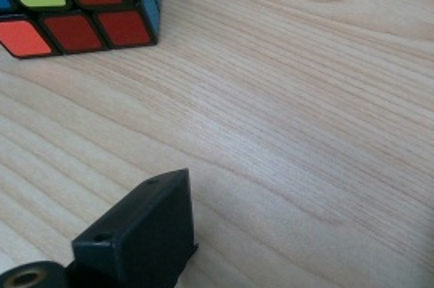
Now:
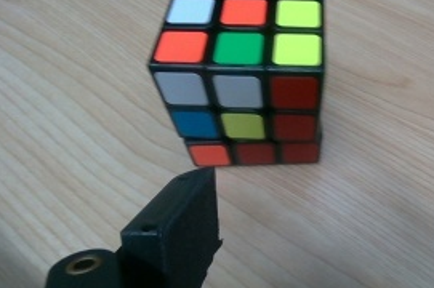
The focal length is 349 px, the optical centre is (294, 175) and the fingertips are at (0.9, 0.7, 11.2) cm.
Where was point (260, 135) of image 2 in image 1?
[60, 0]
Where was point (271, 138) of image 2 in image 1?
[76, 4]
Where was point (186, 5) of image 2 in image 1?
out of view
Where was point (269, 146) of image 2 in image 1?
[84, 19]
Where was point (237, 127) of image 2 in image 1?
out of view
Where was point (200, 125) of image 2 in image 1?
out of view
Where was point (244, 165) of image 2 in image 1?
[70, 53]
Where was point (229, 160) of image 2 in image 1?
[49, 46]
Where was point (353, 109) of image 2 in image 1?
out of view
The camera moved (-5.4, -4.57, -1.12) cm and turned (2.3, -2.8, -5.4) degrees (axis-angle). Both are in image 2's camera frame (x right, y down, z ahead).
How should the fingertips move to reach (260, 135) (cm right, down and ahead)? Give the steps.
Same point in image 1: (60, 0)
Lens distortion: small
Without the rotation = (60, 0) rotated by (-2.3, 2.8, 5.4) degrees = (104, 3)
Parallax in x = 104 − 260 = -156 px
Pixels from centre = 104 − 294 = -190 px
Depth = (focal length × move right − pixels from centre × move ahead) ÷ parallax = (349 × (-5.4) − (-190) × (-1.12)) ÷ (-156) = (-1884.6 − 212.8) ÷ (-156) = -2097.4 ÷ (-156) = 13.4 cm
Right of the camera = (x − centre x) × depth ÷ focal length = (260 − 294) × 13.4 ÷ 349 = -1.3 cm
Down from the camera = (y − centre y) × depth ÷ focal length = (135 − 175) × 13.4 ÷ 349 = -1.5 cm
Offset = (right, down, depth) − fingertips = (-1.3, -1.5, 13.4) − (0.9, 0.7, 11.2) = (-2.2, -2.2, 2.2) cm
Would the fingertips close on that exact spot? no
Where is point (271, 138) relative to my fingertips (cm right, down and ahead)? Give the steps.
Same point in image 1: (76, 4)
Lens distortion: small
Without the rotation = (76, 4) rotated by (-2.3, 2.8, 5.4) degrees = (118, 7)
Parallax in x = 118 − 271 = -153 px
Pixels from centre = 118 − 294 = -176 px
Depth = (focal length × move right − pixels from centre × move ahead) ÷ parallax = (349 × (-5.4) − (-176) × (-1.12)) ÷ (-153) = (-1884.6 − 197.12) ÷ (-153) = -2081.72 ÷ (-153) = 13.6 cm
Right of the camera = (x − centre x) × depth ÷ focal length = (271 − 294) × 13.6 ÷ 349 = -0.9 cm
Down from the camera = (y − centre y) × depth ÷ focal length = (138 − 175) × 13.6 ÷ 349 = -1.4 cm
Offset = (right, down, depth) − fingertips = (-0.9, -1.4, 13.6) − (0.9, 0.7, 11.2) = (-1.8, -2.1, 2.4) cm
Would the fingertips close on that exact spot? no
